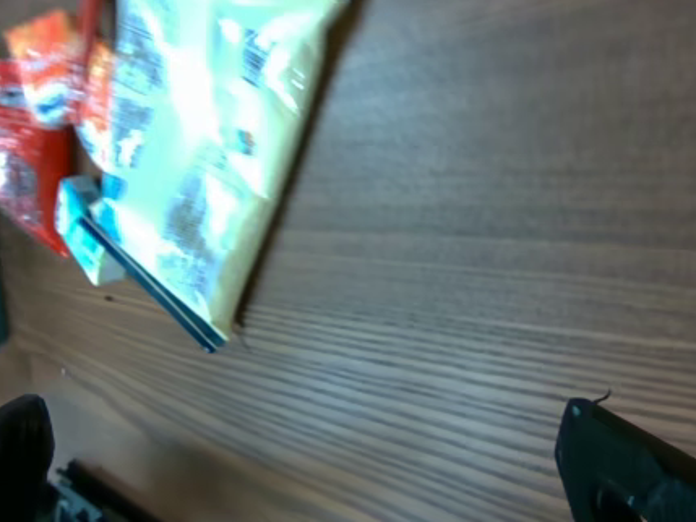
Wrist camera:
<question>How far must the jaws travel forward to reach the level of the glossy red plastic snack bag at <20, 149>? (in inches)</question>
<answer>approximately 13.1 in</answer>
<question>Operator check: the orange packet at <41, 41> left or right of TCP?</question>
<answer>left</answer>
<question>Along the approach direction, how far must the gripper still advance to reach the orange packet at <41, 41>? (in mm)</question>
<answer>approximately 322 mm</answer>
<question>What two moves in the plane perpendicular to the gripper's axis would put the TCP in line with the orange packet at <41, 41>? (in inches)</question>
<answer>7.5 in left, 1.5 in up</answer>
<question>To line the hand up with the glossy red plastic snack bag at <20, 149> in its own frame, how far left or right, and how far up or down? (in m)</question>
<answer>0.229 m left, 0.044 m down</answer>
